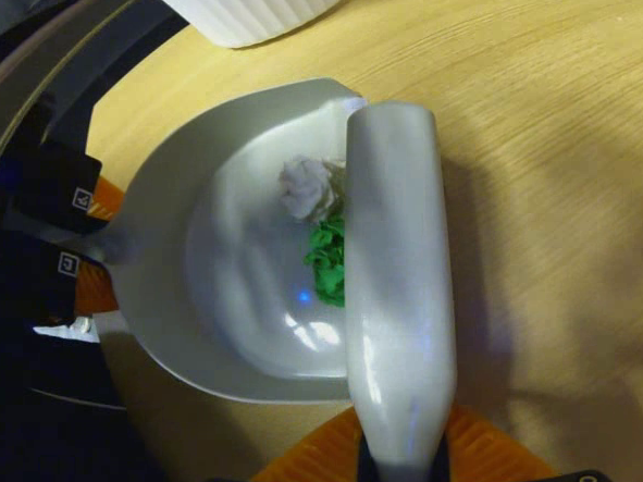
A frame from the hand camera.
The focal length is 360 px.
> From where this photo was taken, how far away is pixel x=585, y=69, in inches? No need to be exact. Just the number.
6
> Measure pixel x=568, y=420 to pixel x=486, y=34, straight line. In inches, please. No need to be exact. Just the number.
12
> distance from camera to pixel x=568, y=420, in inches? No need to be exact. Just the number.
5
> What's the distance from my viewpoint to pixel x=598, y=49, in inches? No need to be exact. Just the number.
6
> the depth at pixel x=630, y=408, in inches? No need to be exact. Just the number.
4
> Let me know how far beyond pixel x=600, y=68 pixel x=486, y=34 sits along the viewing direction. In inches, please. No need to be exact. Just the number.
2
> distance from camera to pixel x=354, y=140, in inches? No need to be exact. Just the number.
5
